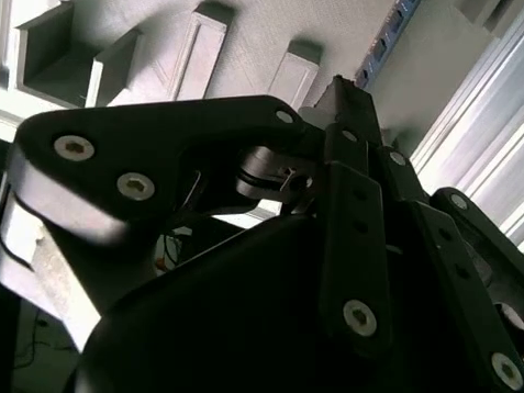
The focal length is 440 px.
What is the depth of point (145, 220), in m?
0.07
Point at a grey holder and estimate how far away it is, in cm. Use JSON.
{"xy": [63, 71], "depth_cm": 21.2}
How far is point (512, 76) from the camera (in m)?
0.23
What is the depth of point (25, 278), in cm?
8.1
